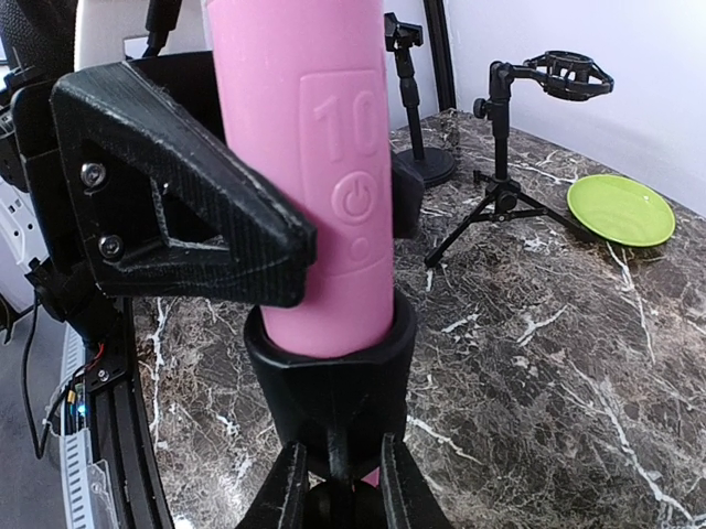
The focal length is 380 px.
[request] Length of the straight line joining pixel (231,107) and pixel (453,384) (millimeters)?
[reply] about 293mm
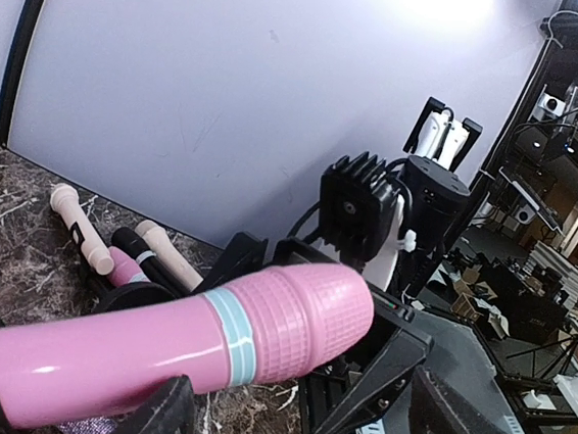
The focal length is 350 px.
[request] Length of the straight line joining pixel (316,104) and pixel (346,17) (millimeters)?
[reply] about 173mm
